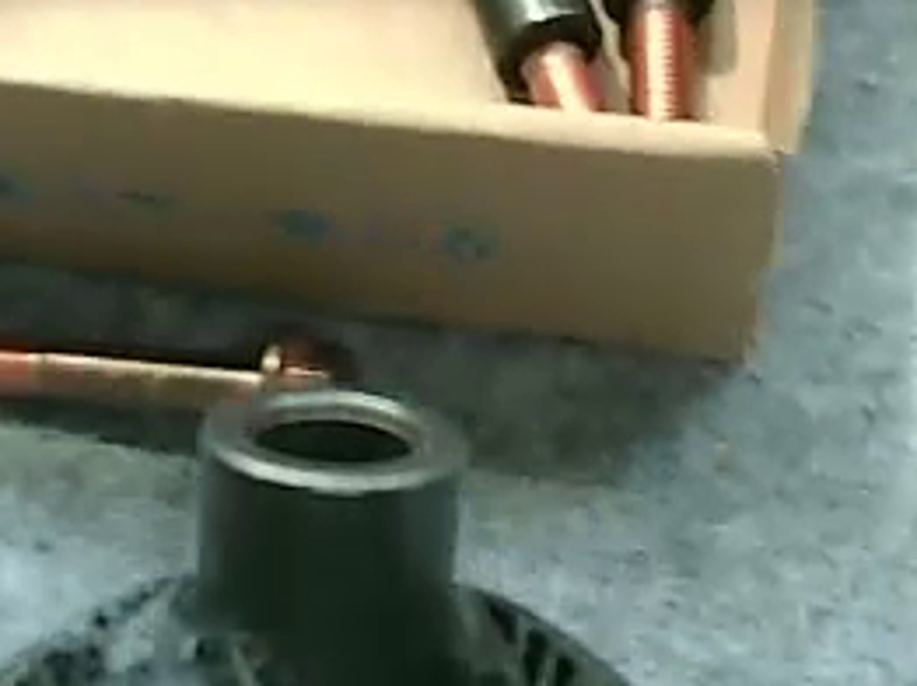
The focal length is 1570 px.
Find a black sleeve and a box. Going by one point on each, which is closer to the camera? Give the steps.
Black sleeve: at (334, 551), depth: about 10.2 cm
Box: at (194, 180), depth: about 21.1 cm
Depths: 10.2 < 21.1
Answer: black sleeve
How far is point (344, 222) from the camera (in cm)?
21.2
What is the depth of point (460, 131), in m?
0.19
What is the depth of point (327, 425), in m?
0.11
